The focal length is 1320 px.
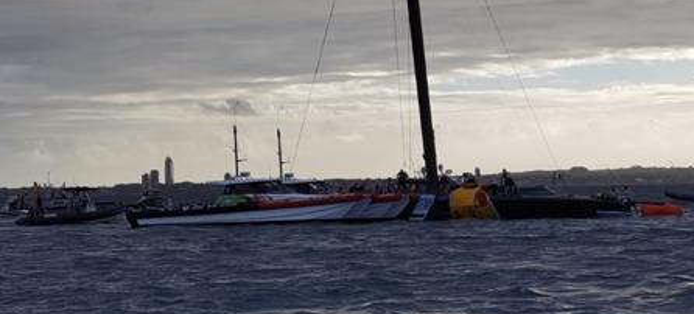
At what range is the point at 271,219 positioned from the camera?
73924mm

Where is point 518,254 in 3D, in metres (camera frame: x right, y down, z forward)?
(6.13, 3.47, 47.13)

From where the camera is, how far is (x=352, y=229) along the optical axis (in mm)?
69444

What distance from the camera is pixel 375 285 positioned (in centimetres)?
3544

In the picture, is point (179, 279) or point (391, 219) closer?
point (179, 279)

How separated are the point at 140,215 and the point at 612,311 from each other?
2147 inches

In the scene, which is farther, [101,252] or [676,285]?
[101,252]

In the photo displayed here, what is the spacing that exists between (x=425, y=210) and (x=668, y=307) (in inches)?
1730

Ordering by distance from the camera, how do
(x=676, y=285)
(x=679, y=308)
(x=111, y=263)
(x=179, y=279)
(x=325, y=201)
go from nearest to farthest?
(x=679, y=308)
(x=676, y=285)
(x=179, y=279)
(x=111, y=263)
(x=325, y=201)

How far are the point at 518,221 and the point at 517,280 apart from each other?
133ft

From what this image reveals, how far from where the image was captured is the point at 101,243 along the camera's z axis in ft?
220

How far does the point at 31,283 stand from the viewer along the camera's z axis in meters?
40.8

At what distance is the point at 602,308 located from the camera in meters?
28.8

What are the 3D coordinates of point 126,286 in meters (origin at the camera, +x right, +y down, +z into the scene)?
(-6.38, 3.77, 38.13)

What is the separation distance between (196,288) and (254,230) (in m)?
36.6

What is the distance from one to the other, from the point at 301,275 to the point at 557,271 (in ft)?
25.2

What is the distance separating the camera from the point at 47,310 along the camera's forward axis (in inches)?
1264

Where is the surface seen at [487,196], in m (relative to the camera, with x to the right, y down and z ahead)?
(7.83, 2.20, 73.43)

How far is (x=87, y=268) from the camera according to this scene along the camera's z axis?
47.2m

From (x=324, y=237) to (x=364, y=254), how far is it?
14.6m

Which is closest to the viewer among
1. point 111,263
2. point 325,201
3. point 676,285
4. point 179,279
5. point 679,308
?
point 679,308

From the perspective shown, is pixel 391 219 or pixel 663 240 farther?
pixel 391 219

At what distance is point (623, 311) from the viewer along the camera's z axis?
27.9 meters
